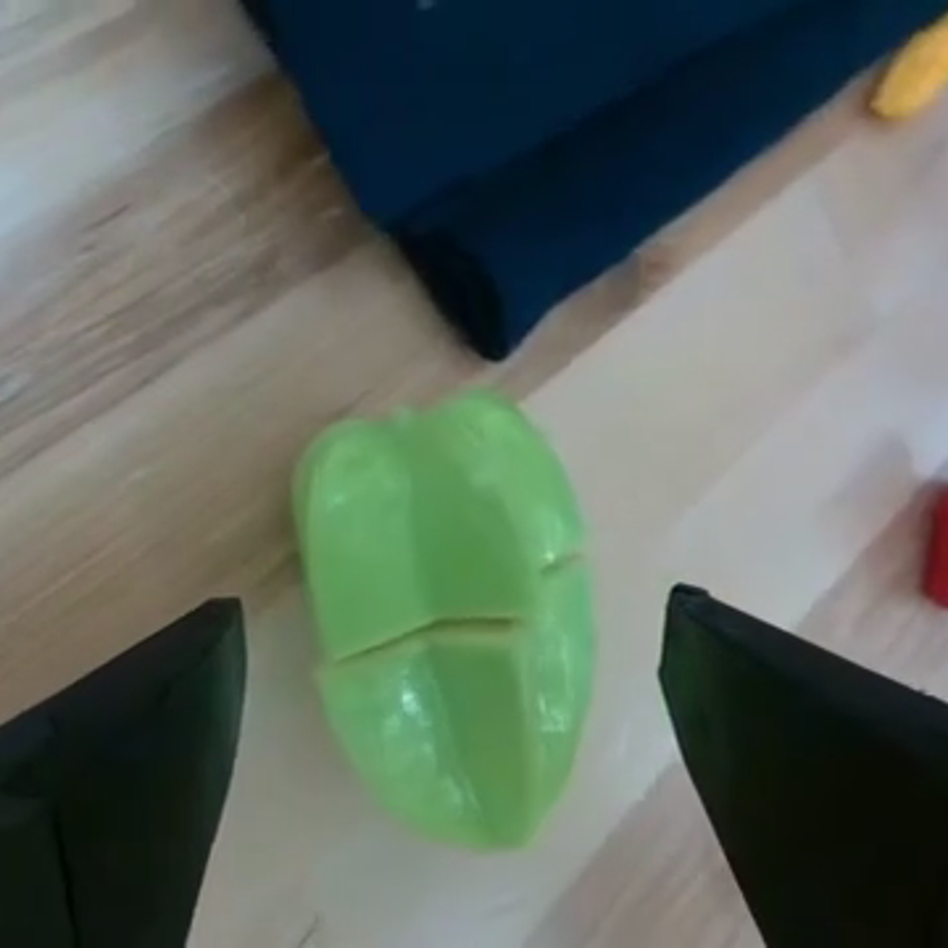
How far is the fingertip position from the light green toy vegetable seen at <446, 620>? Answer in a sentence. The gap between the jaw tips and the light green toy vegetable seen at <446, 620> is about 2.1 centimeters.
